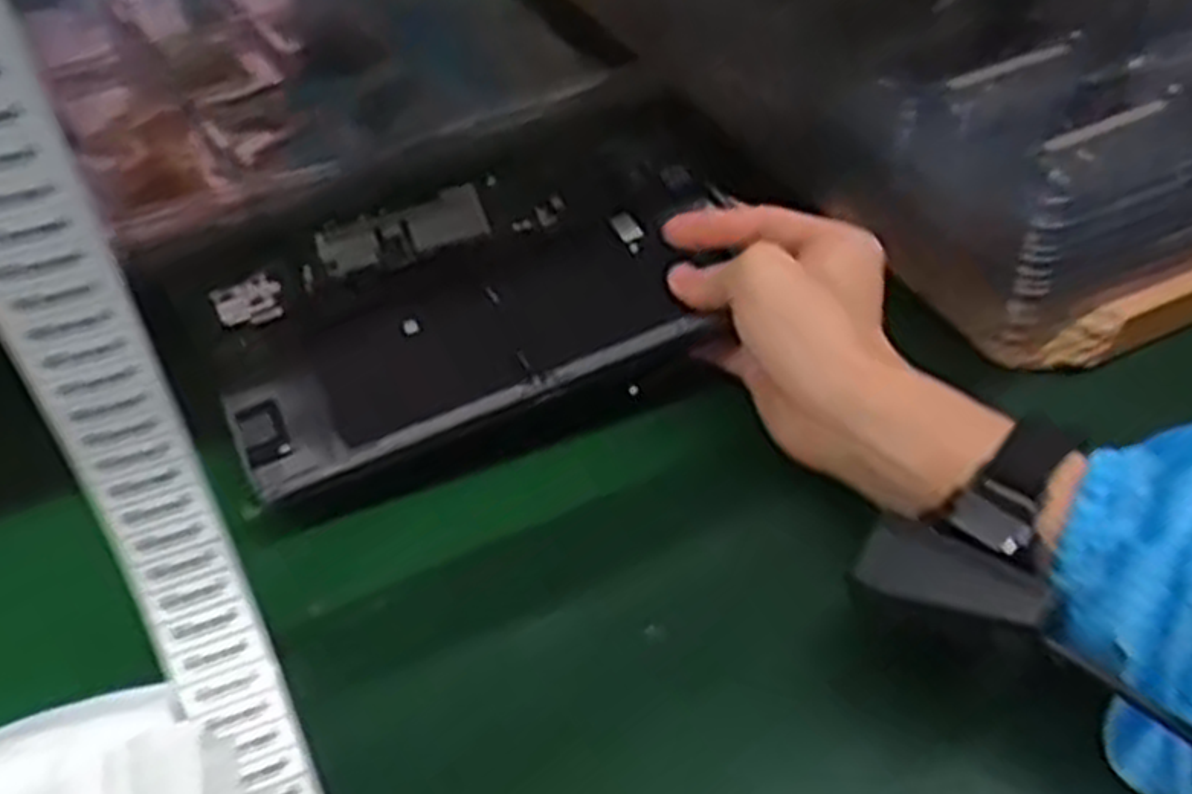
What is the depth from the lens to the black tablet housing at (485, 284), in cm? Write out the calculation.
Edge pixels: (211, 375), (719, 192)
True span across the view ≈ 25.6 cm
Span in pixels = sqrt((719 - 211)^2 + (375 - 192)^2) = 540 px
Focal length ≈ 1130 px
Depth = focal length * true span / span in pixels = 1130 * 25.6 / 540 = 53.6 cm
